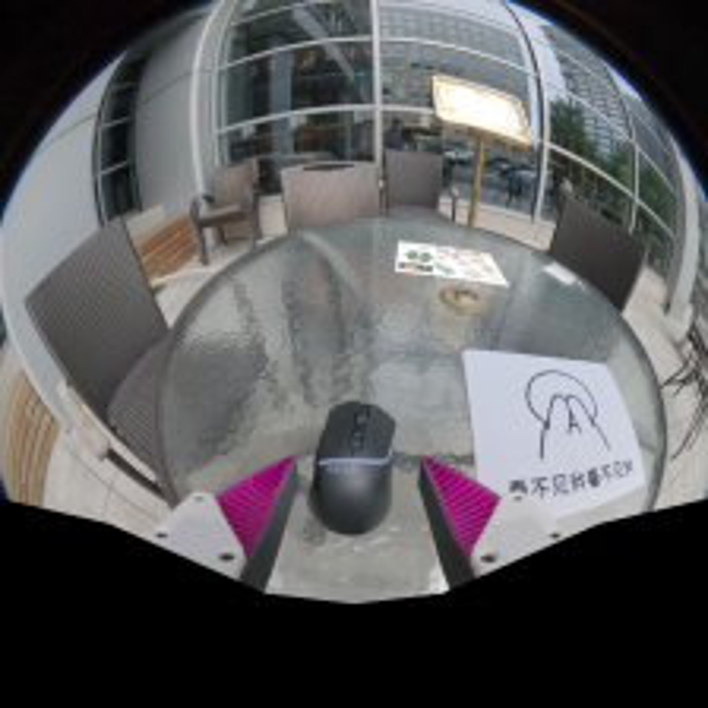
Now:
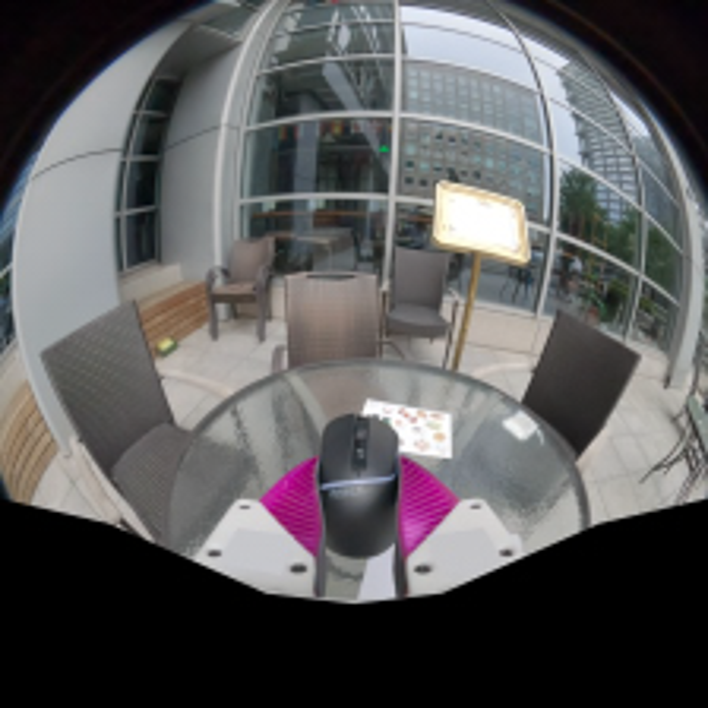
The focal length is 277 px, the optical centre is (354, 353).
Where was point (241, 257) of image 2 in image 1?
[225, 182]
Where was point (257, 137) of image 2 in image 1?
[230, 75]
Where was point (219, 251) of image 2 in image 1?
[201, 180]
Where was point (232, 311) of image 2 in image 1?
[220, 237]
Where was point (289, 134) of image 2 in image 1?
[261, 70]
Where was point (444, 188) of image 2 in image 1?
[440, 81]
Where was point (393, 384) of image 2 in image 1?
[421, 233]
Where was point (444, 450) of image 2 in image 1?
[496, 278]
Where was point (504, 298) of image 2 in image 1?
[498, 205]
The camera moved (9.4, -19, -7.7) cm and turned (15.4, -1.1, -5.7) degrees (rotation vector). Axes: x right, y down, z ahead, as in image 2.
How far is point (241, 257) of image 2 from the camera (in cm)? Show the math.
Same point in image 1: (225, 182)
Lens distortion: too large to triangulate
Estimated depth ≈ 276.3 cm
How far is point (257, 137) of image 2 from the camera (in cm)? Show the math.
Same point in image 1: (230, 75)
Lens distortion: too large to triangulate
Estimated depth ≈ 239.8 cm
